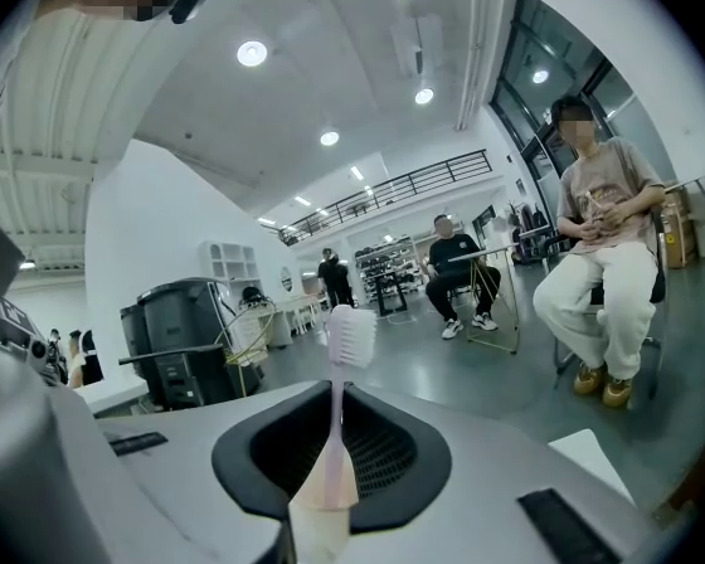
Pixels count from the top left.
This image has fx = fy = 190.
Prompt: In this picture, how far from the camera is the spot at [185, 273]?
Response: About 1.981 m.

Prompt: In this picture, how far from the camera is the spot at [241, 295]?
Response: About 2.722 m.

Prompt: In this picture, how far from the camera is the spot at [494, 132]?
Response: About 3.614 m.

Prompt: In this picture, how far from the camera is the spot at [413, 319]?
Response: About 2.582 m.

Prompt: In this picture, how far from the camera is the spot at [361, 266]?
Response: About 5.789 m.

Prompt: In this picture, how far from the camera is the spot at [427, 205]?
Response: About 5.056 m.

